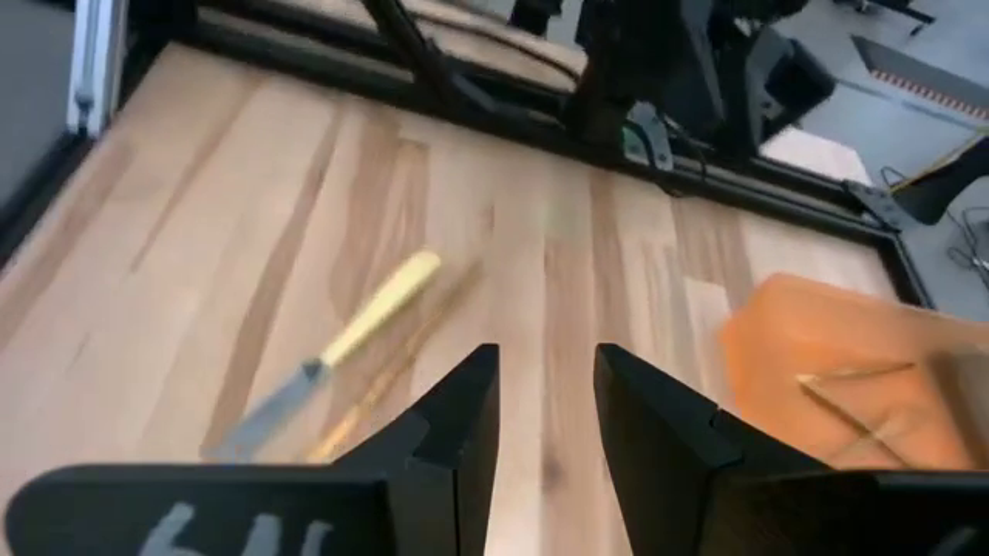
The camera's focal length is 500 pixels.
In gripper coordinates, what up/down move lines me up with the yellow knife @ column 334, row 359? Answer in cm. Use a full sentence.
The up/down offset of the yellow knife @ column 334, row 359 from the tool axis, in the end effector's frame, is 9.3 centimetres down.
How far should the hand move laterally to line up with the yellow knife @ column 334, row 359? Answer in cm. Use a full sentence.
Seen from the wrist camera, the yellow knife @ column 334, row 359 is offset from the fingertips by 11.1 centimetres left.
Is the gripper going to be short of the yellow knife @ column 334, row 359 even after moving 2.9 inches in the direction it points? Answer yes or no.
Yes
